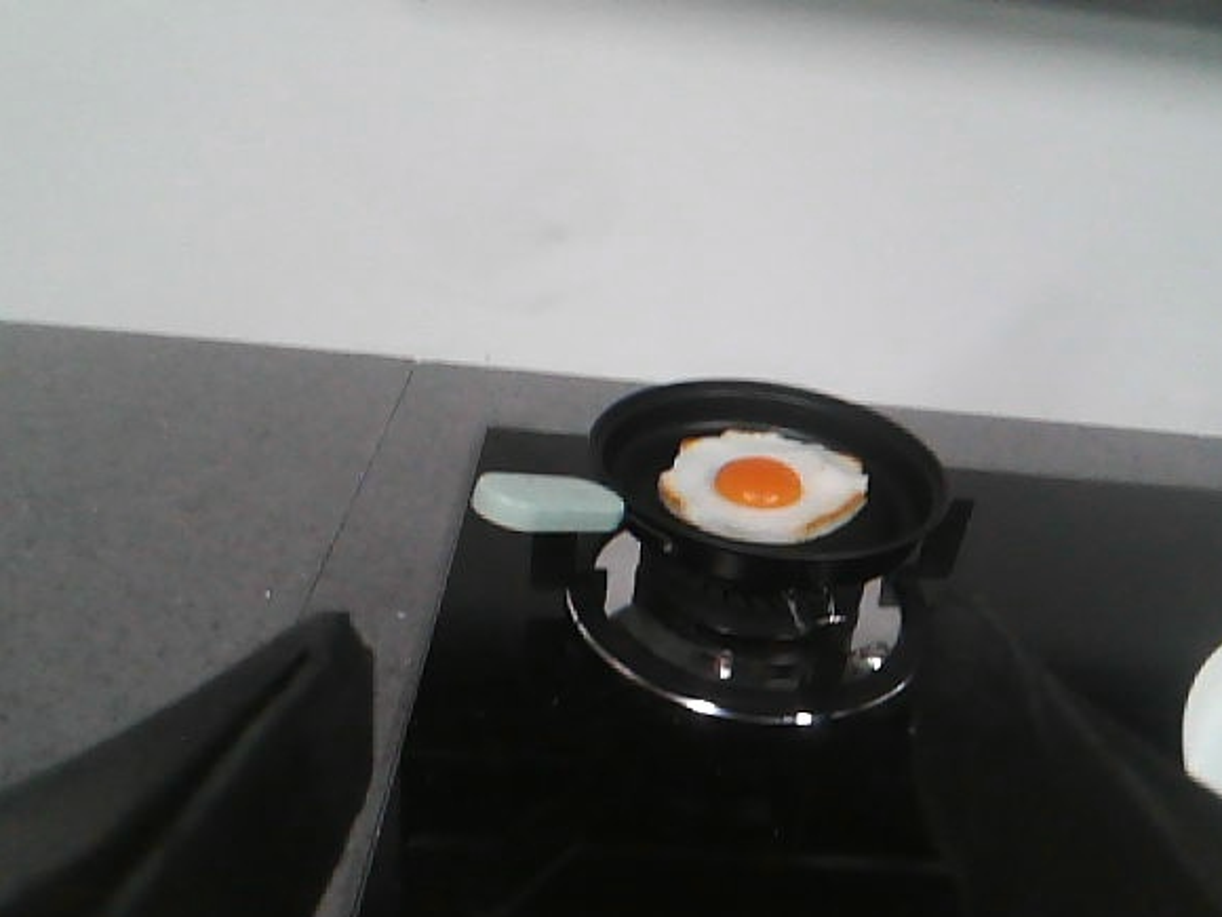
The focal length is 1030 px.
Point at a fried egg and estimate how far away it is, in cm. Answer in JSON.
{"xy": [746, 485], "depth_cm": 47.3}
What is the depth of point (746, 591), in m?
0.46
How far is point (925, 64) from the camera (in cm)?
65.1
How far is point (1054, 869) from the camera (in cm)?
8.6
